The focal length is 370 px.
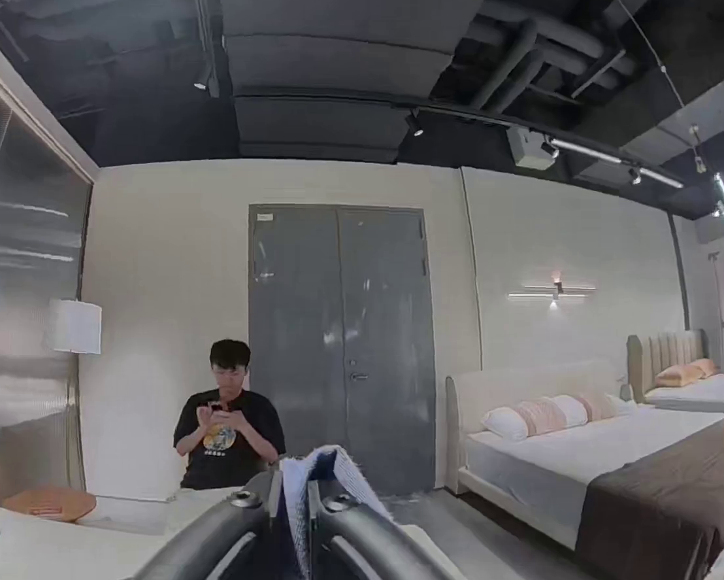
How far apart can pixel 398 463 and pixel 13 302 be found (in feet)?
9.669

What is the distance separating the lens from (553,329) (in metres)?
3.248

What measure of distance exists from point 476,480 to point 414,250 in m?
1.843

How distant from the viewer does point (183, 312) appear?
253.4cm

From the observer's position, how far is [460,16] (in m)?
1.628

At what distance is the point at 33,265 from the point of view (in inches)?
68.45

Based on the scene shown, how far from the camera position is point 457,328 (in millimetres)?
3035

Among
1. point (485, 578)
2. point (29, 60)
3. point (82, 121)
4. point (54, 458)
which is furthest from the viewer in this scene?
point (82, 121)

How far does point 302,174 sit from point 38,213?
2.055m

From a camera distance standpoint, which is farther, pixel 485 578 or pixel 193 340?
pixel 193 340

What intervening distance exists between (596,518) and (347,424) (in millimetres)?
1871

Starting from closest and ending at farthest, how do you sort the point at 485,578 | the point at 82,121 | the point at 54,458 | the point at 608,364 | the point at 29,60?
1. the point at 485,578
2. the point at 54,458
3. the point at 29,60
4. the point at 82,121
5. the point at 608,364

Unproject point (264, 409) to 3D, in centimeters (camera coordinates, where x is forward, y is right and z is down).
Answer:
(167.5, -45.7, 57.4)

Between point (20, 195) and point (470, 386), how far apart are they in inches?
135.28

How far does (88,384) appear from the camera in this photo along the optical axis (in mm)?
2230

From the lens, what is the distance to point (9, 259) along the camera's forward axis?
1483 mm

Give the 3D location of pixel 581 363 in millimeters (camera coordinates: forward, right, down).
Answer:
(3139, 2103, 646)

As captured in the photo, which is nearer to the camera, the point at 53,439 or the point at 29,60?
the point at 53,439

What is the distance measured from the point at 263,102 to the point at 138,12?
4.061ft

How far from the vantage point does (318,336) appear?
2.767 metres

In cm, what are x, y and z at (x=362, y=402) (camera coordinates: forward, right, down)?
(275.3, 2.0, 85.3)

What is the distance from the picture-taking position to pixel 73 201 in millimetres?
2270

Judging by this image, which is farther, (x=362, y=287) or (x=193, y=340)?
(x=362, y=287)
